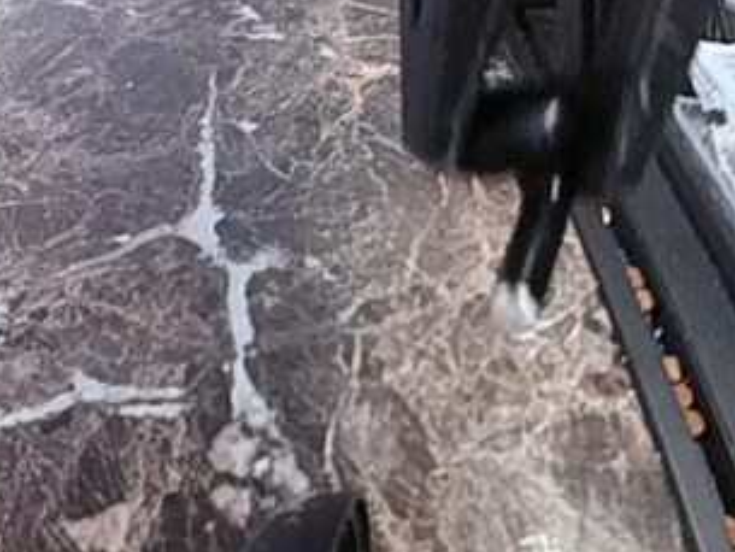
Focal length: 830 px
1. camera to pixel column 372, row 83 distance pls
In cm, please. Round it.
It's about 31 cm away.
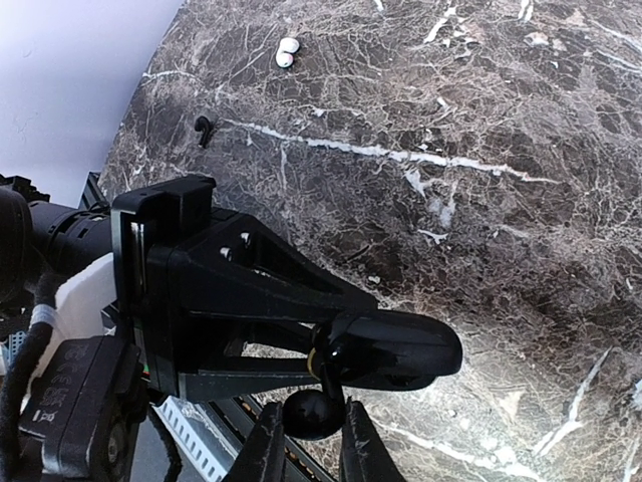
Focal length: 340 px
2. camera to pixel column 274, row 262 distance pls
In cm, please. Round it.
It's about 16 cm away.
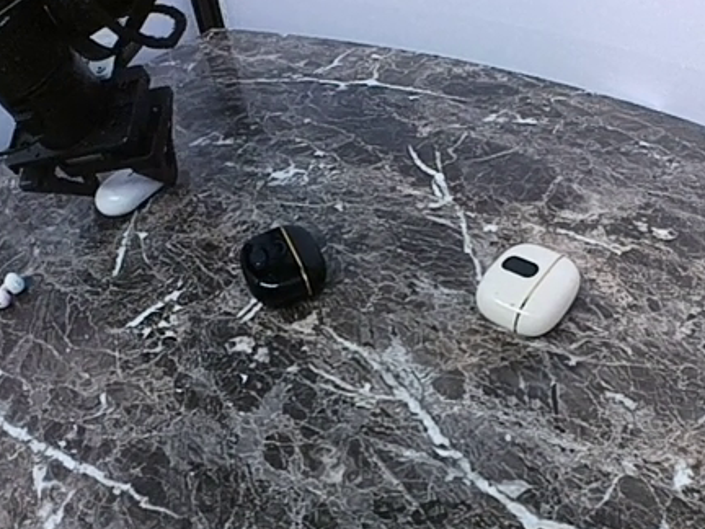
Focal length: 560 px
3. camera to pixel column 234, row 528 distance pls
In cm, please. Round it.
It's about 21 cm away.
